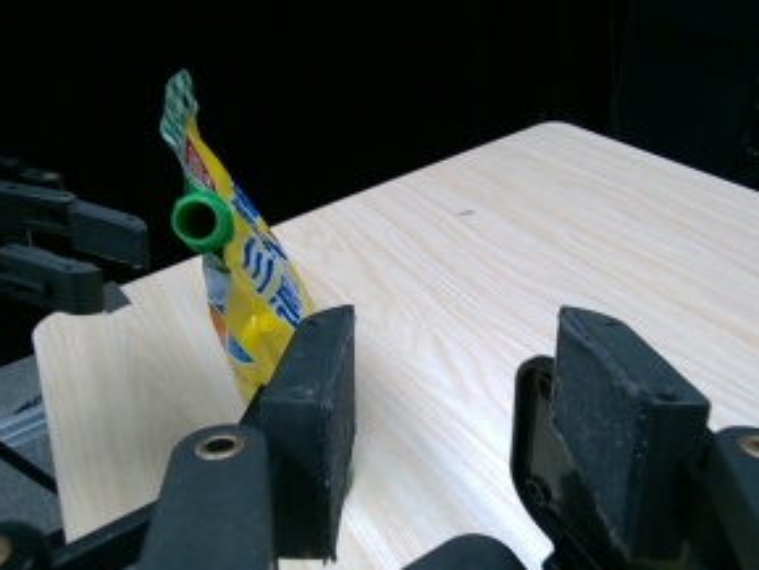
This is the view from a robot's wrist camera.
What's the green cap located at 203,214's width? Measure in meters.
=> Around 0.021m, I'd say.
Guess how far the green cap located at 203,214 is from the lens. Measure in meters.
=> Roughly 0.201m.
